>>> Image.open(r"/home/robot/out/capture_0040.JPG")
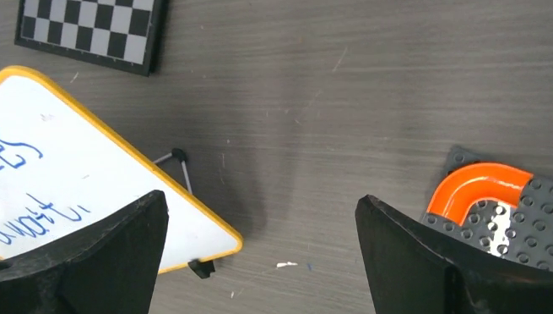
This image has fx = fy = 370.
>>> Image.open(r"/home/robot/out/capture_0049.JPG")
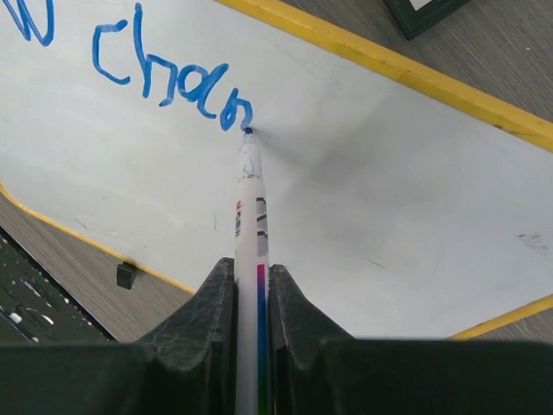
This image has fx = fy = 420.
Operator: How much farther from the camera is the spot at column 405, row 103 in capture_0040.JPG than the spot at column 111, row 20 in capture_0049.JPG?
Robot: 214 mm
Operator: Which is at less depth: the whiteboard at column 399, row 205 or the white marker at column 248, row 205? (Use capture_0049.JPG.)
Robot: the white marker
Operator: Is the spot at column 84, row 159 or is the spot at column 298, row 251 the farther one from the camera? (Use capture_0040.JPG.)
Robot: the spot at column 298, row 251
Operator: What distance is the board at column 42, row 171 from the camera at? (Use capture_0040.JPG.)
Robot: 341 mm
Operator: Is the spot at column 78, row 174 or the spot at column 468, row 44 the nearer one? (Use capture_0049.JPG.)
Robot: the spot at column 78, row 174
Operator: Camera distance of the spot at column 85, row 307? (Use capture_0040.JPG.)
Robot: 82 mm
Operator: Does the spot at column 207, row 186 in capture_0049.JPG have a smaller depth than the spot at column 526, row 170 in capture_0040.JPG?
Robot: yes
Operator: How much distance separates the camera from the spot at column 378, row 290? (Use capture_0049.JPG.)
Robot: 234 mm
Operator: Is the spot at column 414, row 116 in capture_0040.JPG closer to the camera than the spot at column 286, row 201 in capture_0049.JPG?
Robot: no
